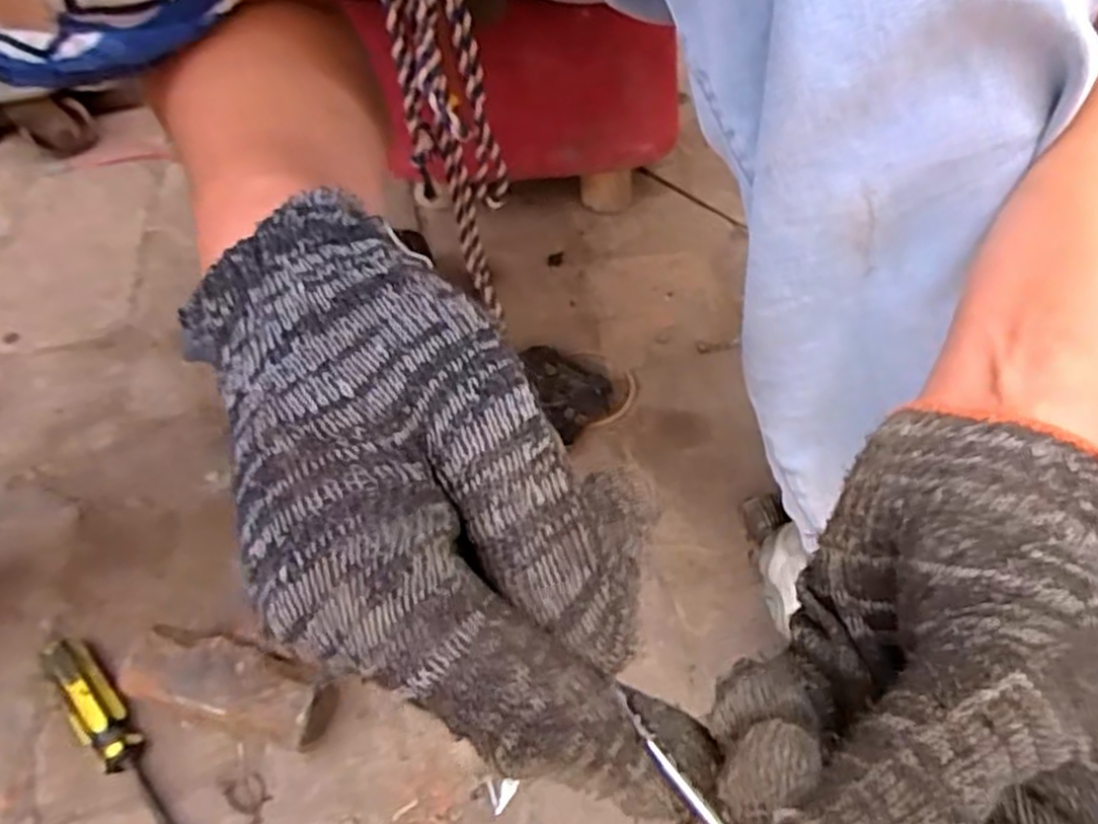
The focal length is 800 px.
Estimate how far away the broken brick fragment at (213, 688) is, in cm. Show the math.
Edge pixels: (132, 645), (329, 722)
Actual span ≈ 11.1 cm
Span in pixels = sqrt((329 - 132)^2 + (722 - 645)^2) = 212 px
Distance = focal length * actual span / span in pixels = 800 * 11.1 / 212 = 41.9 cm
